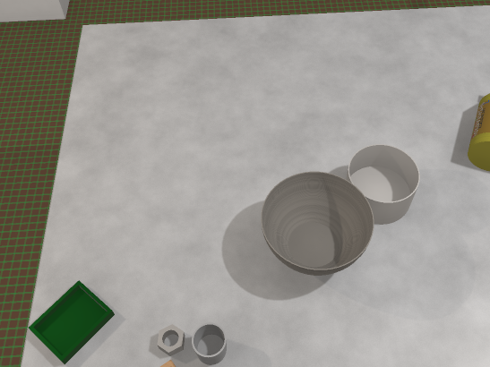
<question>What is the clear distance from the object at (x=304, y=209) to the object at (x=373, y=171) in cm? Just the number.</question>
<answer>0.6</answer>
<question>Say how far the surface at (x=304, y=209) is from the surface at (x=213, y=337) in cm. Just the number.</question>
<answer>18.1</answer>
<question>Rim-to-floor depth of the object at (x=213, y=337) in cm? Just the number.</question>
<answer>2.7</answer>
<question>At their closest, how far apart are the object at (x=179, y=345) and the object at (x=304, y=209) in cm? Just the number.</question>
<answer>12.4</answer>
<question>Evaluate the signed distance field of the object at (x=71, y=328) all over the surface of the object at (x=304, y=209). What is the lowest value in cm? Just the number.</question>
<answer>18.0</answer>
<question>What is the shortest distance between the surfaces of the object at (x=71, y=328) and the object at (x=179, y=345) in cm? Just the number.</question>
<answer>5.7</answer>
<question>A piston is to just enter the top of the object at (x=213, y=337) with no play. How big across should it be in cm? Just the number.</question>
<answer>3.1</answer>
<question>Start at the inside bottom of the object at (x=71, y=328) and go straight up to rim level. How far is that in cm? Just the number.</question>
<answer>0.8</answer>
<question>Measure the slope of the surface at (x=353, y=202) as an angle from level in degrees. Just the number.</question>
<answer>70</answer>
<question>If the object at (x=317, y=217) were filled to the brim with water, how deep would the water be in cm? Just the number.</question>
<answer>6.1</answer>
